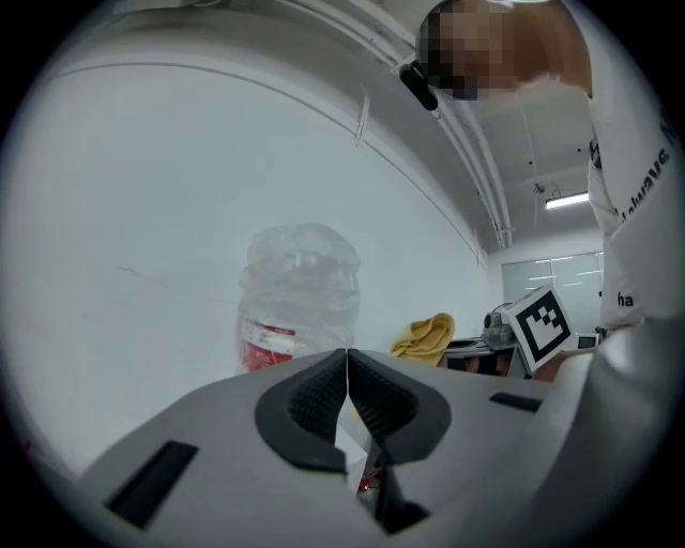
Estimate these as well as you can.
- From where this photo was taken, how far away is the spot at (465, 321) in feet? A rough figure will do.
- about 5 feet
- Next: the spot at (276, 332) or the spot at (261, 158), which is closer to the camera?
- the spot at (276, 332)
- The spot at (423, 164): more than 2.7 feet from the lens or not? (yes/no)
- yes
